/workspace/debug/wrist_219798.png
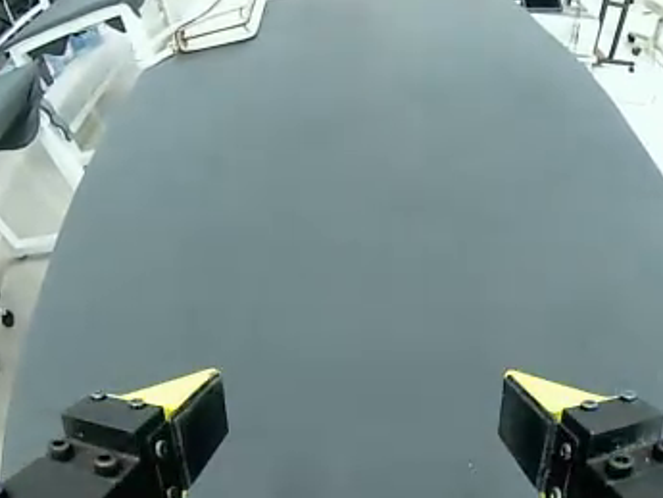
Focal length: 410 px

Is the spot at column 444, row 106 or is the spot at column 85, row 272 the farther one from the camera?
spot at column 444, row 106

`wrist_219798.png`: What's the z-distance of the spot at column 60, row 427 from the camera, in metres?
0.26

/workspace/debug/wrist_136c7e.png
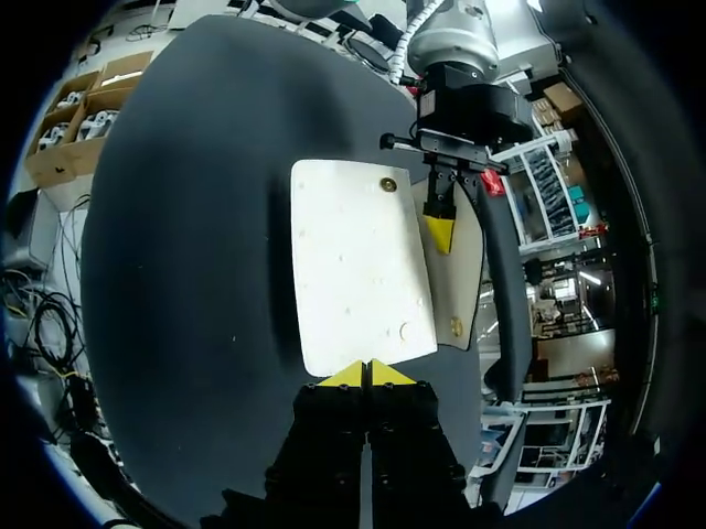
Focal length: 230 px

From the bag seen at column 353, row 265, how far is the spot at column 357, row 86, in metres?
0.47

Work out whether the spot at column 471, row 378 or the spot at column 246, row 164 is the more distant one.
spot at column 471, row 378

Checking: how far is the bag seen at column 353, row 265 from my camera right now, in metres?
0.20

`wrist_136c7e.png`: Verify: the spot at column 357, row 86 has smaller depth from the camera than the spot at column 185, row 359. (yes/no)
No

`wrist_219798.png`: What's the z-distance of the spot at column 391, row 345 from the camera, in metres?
0.28

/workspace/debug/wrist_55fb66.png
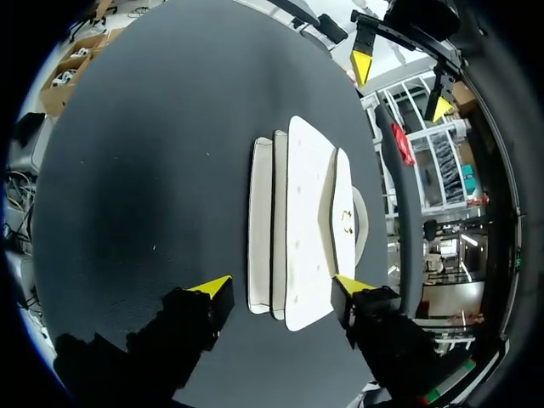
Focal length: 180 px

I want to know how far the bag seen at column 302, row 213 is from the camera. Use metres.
0.15

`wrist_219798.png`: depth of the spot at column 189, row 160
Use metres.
0.43

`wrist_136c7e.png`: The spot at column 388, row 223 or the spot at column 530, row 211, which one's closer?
spot at column 388, row 223

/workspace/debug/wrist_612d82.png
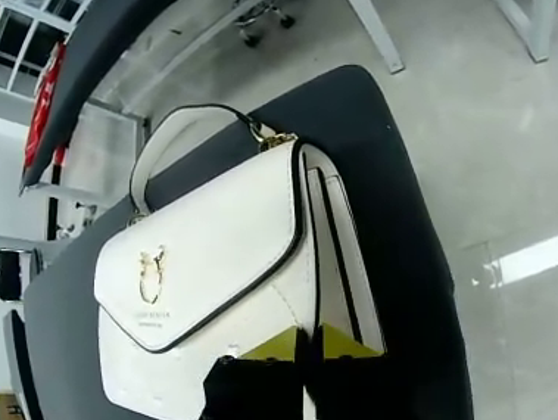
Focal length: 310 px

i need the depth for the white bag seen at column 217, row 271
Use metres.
0.13

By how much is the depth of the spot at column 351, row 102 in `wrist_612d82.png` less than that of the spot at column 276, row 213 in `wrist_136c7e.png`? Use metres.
0.06

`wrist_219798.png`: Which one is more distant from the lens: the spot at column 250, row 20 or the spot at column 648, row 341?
spot at column 250, row 20

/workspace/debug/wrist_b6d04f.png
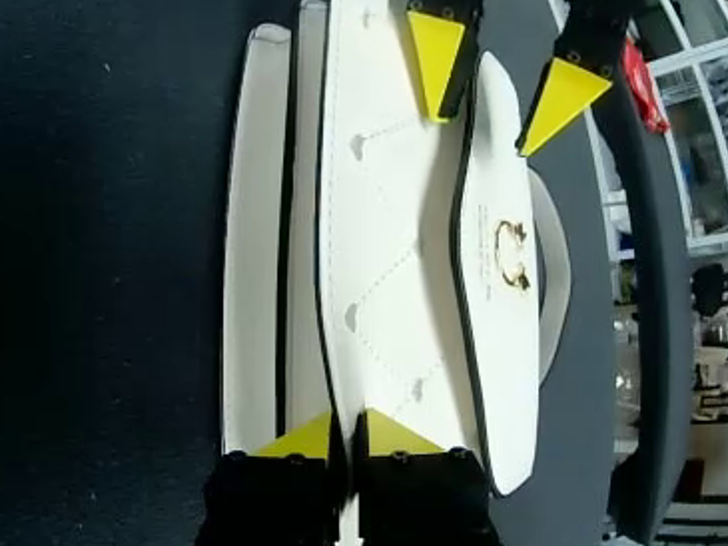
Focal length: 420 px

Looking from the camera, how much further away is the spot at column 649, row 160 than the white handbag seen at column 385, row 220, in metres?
0.69

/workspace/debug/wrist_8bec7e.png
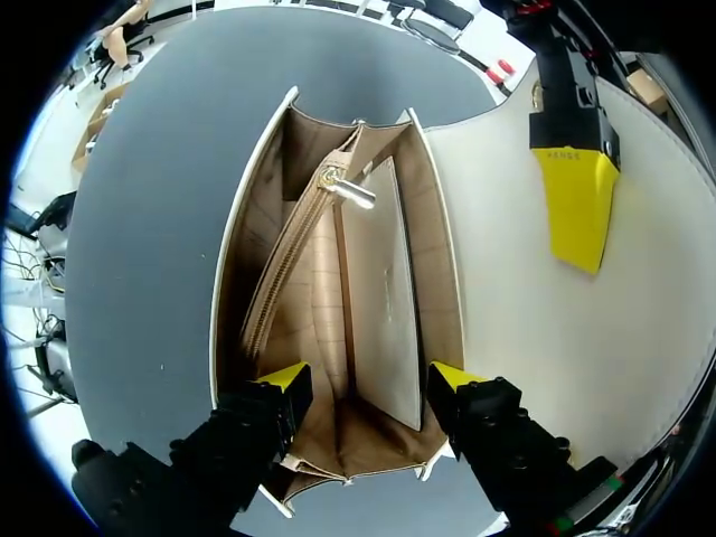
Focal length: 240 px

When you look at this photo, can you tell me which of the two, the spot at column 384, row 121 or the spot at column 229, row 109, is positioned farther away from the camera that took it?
spot at column 384, row 121

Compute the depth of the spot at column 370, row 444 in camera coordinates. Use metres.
0.11

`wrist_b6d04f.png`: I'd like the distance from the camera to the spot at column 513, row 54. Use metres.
0.33

